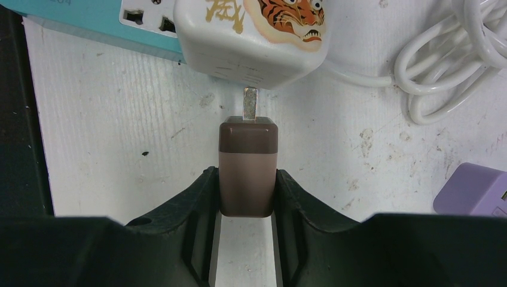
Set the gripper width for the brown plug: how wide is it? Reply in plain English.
The brown plug has a width of 1 inch.

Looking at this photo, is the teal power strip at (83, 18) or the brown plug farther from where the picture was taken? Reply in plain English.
Of the pair the teal power strip at (83, 18) and the brown plug, the one farther out is the teal power strip.

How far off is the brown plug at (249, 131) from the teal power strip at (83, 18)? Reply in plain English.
Taking depth into account, the teal power strip at (83, 18) and the brown plug at (249, 131) are 4 inches apart.

